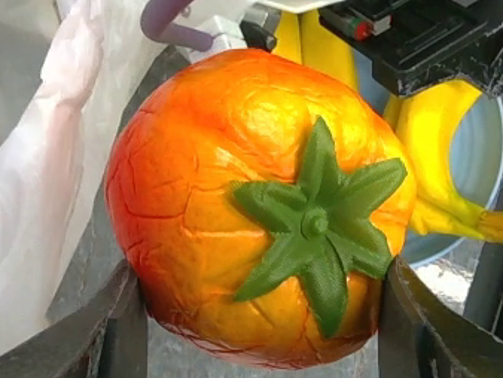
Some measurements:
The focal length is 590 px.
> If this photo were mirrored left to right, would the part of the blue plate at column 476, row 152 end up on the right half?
no
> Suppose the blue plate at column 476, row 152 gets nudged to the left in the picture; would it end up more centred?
yes
